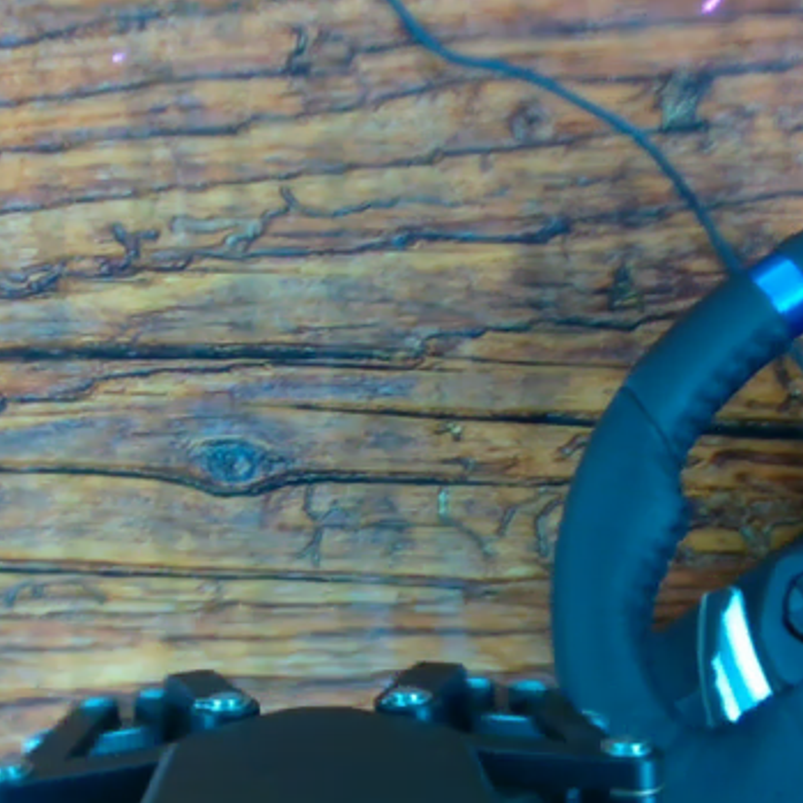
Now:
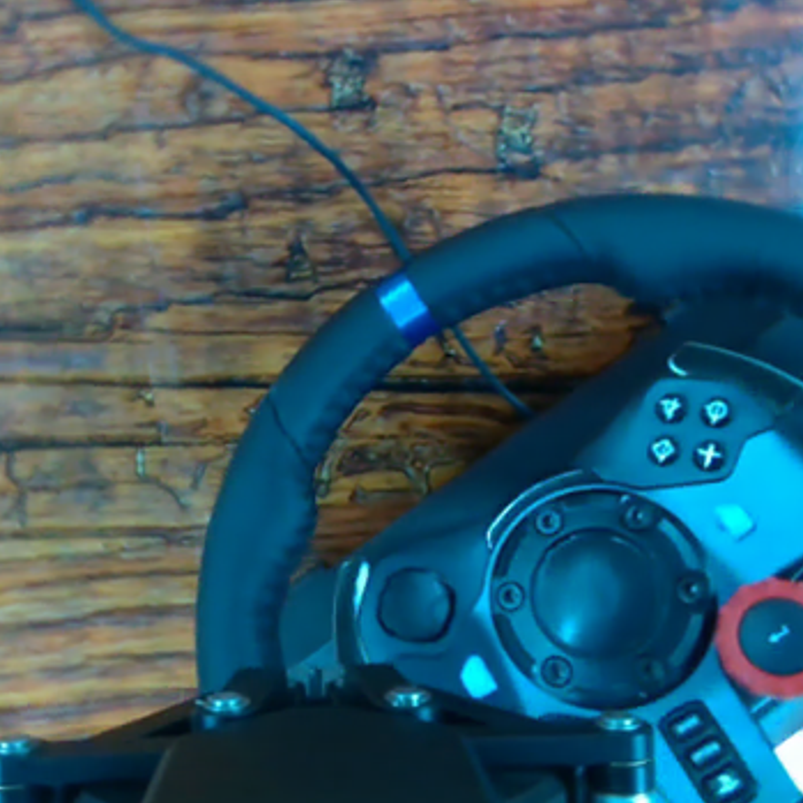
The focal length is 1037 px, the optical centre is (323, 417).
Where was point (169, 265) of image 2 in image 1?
[486, 290]
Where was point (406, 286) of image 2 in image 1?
[786, 265]
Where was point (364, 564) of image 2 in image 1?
[735, 591]
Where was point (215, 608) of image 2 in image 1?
[574, 612]
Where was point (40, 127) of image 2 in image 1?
[367, 154]
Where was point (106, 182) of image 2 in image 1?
[429, 206]
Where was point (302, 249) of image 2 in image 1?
[628, 275]
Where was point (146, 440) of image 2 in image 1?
[450, 478]
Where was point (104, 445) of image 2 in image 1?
[406, 481]
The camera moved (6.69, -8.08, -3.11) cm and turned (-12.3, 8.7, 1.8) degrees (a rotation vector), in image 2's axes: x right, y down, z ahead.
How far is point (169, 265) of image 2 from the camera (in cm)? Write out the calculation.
In image 1: (486, 290)
Lens distortion: small
Corrected for the turn = (486, 290) rotated by (12.3, -8.7, -1.8) degrees = (323, 54)
Shift in y = 54 − 265 = -211 px
Pixels from centre = 54 − 417 = -363 px
Depth = (focal length × move down − pixels from centre × move ahead) ÷ shift = (1037 × (-8.08) − (-363) × (-3.11)) ÷ (-211) = (-8378.96 − 1128.93) ÷ (-211) = -9507.89 ÷ (-211) = 45.1 cm
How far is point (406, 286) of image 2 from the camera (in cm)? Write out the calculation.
In image 1: (786, 265)
Lens distortion: small
Corrected for the turn = (786, 265) rotated by (12.3, -8.7, -1.8) degrees = (619, 29)
Shift in y = 29 − 286 = -257 px
Pixels from centre = 29 − 417 = -388 px
Depth = (focal length × move down − pixels from centre × move ahead) ÷ shift = (1037 × (-8.08) − (-388) × (-3.11)) ÷ (-257) = (-8378.96 − 1206.68) ÷ (-257) = -9585.64 ÷ (-257) = 37.3 cm
